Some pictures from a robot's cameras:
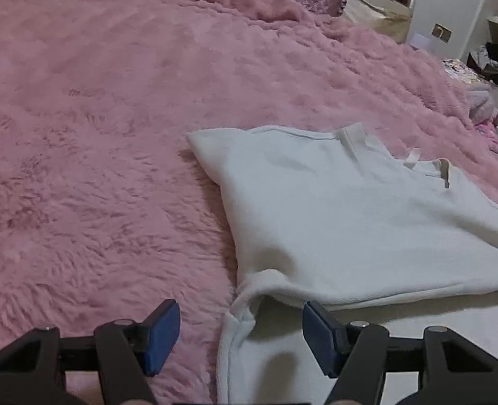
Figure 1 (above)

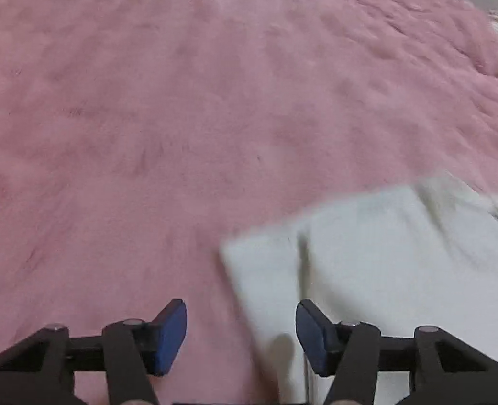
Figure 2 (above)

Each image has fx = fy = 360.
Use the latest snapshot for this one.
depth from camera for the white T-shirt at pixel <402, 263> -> roughly 24.2 cm
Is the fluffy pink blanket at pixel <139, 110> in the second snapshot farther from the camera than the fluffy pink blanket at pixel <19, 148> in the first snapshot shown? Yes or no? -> yes
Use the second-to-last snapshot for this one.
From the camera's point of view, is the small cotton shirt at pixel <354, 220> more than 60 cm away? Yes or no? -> no
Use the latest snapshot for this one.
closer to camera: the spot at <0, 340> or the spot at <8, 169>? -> the spot at <0, 340>
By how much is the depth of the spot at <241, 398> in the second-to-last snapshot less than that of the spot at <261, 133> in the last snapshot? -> 17.1 cm
